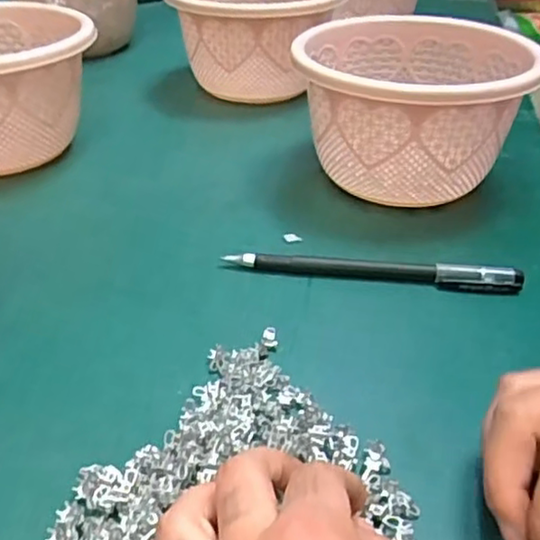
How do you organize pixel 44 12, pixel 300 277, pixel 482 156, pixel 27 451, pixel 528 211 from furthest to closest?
pixel 44 12, pixel 528 211, pixel 482 156, pixel 300 277, pixel 27 451

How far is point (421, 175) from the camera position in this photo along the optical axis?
1.249 ft

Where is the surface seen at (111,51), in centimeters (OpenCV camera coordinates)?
(-15.9, -22.0, 64.7)

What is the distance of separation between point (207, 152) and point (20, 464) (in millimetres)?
275

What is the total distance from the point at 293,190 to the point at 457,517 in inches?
9.52

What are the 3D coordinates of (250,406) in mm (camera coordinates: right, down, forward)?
(-8, 55, 265)

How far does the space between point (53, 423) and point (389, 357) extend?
0.486 ft

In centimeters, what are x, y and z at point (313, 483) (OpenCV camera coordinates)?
(1.2, 5.8, 18.0)

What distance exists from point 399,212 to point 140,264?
0.162 meters

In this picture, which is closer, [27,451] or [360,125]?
[27,451]

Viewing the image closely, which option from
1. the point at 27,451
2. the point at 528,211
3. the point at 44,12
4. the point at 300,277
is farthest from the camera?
the point at 44,12

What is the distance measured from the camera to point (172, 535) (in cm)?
18.1

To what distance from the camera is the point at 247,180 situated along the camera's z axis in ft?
1.410

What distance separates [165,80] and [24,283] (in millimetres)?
310

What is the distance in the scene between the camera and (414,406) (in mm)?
277

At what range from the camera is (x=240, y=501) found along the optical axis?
0.182 meters

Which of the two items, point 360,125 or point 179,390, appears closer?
point 179,390

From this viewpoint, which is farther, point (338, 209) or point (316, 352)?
point (338, 209)

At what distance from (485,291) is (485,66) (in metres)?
0.179

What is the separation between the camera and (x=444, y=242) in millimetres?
377

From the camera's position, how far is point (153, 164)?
452mm

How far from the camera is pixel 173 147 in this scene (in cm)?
47.3

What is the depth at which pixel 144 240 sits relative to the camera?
0.379 metres
